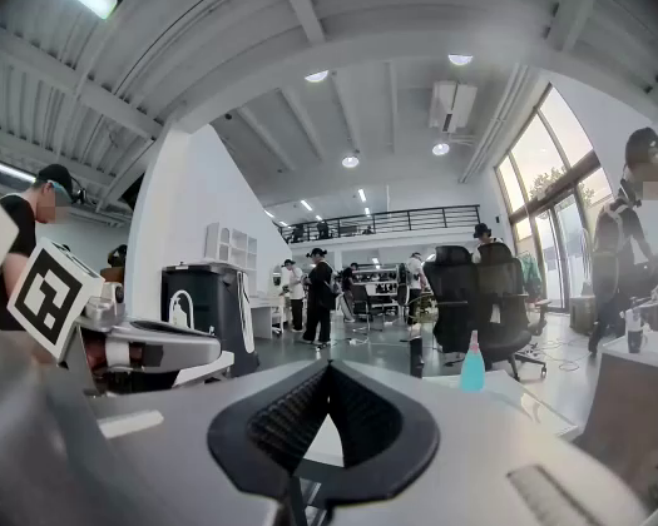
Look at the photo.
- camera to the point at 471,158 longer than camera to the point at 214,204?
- yes
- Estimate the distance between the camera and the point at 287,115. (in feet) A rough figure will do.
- approx. 16 ft
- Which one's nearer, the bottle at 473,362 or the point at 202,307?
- the bottle at 473,362
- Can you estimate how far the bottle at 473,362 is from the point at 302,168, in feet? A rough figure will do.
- approx. 24 ft
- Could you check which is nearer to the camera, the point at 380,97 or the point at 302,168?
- the point at 380,97
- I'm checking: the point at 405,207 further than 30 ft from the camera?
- no
